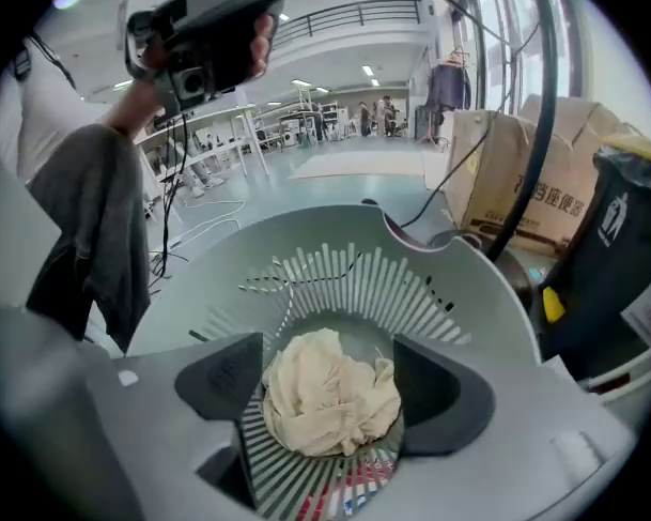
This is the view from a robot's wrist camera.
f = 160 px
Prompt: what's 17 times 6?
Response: 17 times 6 is 102.

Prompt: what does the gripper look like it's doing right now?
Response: It seems to be picking up or dropping off a crumpled cloth at a slotted plastic container.

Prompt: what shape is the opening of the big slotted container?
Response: Its rim looks rounded, like a circle or oval.

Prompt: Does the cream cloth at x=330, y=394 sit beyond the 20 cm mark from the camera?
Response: yes

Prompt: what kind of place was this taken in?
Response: It looks like a large, bright indoor workspace or lab with a smooth pale blue-green floor.

